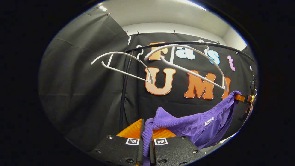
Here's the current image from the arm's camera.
Which of the two, the surface at <183, 76> or the black rail @ <184, 43>, is further from the camera?
=> The surface at <183, 76>
Would you say the surface at <91, 119> or the surface at <102, 130> is farther from the camera?
=> The surface at <102, 130>
Find which of the surface at <90, 83> and the surface at <141, 35> lies farther from the camera.
=> The surface at <141, 35>
From the camera's point of view, which is nearer: the surface at <167, 87> or the surface at <135, 55>?
=> The surface at <167, 87>
How far off is the black rail @ <184, 43> from the surface at <90, 83>? Answer in cm. A rough figure will do. Write numbers in words.
=> Sixty-eight centimetres
